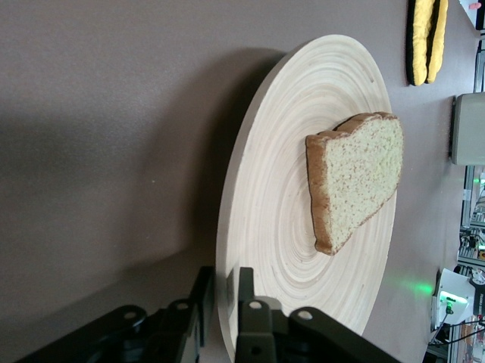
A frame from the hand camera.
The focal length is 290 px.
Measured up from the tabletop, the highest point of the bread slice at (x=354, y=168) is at 5.7 cm.
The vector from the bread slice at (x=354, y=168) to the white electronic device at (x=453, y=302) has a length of 110.0 cm.
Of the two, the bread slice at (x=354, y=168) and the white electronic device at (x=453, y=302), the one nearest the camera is the bread slice.
